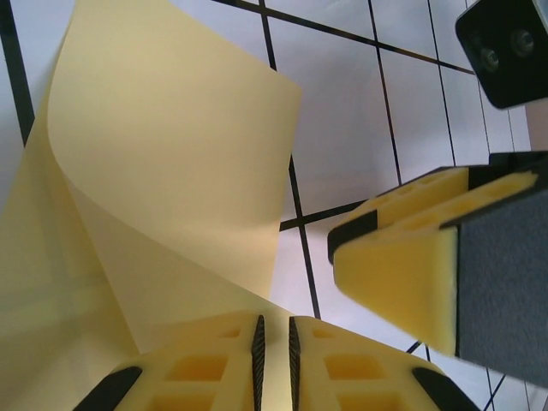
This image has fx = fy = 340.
Q1. In which lateral direction, left or right, does the curled sheet at (171,154) sit relative to the gripper?
A1. left

Q2. Advance the TCP 0.9 in along its approach direction: would it remain short of the curled sheet at (171,154)?
A2. yes

